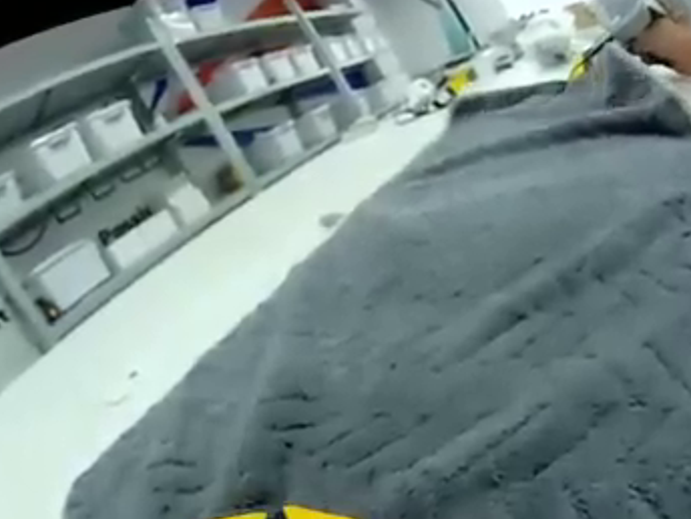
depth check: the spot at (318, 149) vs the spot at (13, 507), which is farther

spot at (318, 149)

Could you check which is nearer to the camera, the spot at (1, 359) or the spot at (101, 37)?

spot at (1, 359)

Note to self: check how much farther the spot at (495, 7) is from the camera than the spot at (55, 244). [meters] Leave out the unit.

2.45

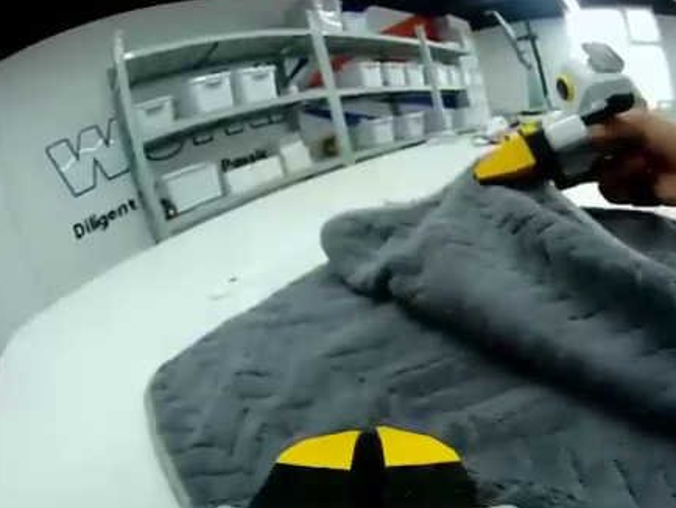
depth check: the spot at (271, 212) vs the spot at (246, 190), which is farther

spot at (246, 190)

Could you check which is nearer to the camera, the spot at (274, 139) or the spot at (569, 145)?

spot at (569, 145)

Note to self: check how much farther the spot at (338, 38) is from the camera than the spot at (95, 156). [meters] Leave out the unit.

0.59

